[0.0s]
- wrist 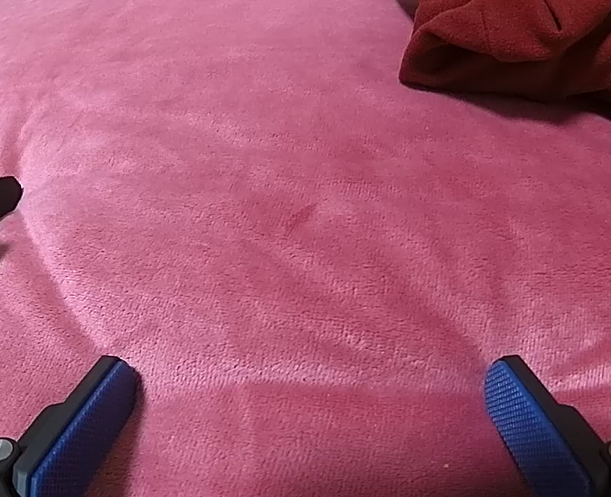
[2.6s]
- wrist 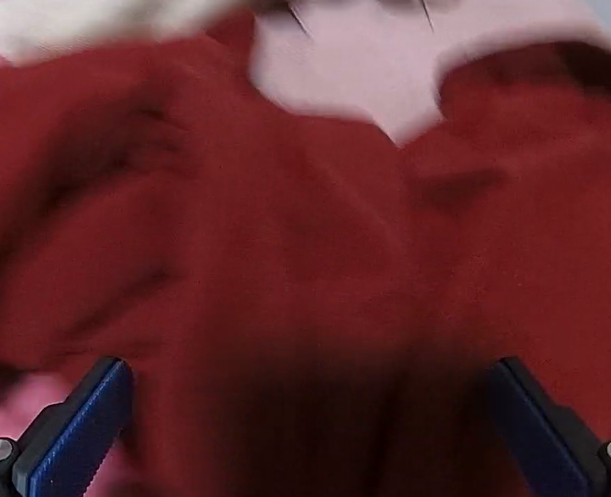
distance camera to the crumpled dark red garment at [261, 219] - 12.6cm
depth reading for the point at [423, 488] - 9.3cm
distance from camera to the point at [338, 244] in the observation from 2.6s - 12.5cm
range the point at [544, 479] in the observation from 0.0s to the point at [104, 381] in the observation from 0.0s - 9.6cm
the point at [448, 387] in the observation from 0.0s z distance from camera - 9.8cm
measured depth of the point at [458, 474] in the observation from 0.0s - 8.3cm
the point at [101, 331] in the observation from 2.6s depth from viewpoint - 12.1cm
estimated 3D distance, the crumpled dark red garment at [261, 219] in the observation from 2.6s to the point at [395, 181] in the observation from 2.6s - 4.9cm
